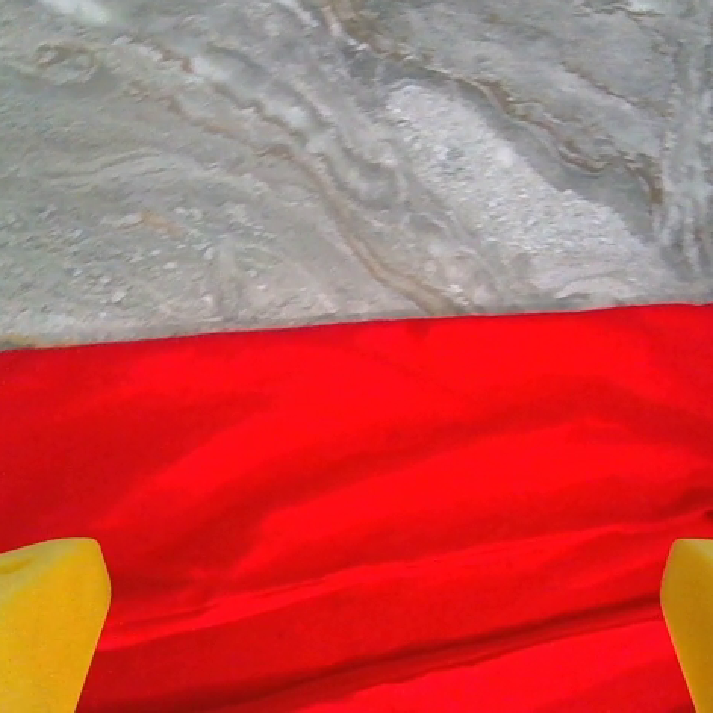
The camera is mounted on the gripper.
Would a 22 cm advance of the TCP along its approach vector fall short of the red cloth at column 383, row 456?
no

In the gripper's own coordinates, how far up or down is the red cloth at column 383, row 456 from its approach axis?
7.3 cm down

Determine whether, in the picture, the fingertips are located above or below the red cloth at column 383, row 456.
below

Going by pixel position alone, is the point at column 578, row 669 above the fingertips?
no

